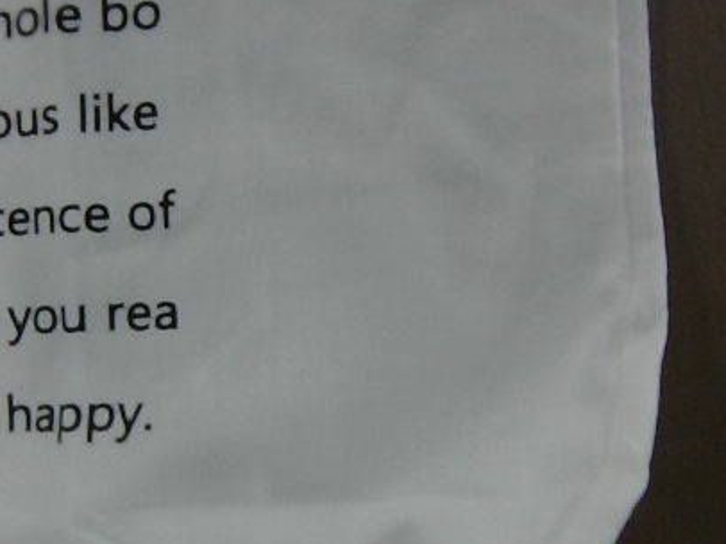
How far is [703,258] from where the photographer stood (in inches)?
6.82

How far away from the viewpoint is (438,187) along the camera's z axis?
17.8cm

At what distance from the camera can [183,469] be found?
18.2 centimetres

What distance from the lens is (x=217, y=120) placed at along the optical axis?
0.184 metres

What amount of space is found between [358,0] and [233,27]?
0.028m

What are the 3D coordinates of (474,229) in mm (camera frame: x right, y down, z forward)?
(24, -9, 176)

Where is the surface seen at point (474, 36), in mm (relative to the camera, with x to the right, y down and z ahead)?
(24, -50, 178)

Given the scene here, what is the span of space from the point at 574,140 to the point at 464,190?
2.5 cm

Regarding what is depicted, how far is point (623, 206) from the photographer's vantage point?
0.173m

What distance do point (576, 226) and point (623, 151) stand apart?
0.018 metres

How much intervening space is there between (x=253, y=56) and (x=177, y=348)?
0.066 meters

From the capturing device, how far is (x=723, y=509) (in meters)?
0.171

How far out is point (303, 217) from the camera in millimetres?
181

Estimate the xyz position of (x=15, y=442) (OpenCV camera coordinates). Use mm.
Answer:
(-78, 39, 186)

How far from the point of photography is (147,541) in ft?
0.597

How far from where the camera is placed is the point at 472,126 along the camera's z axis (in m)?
0.177

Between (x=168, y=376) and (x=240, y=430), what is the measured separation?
0.020 meters

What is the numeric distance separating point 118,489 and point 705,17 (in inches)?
6.40
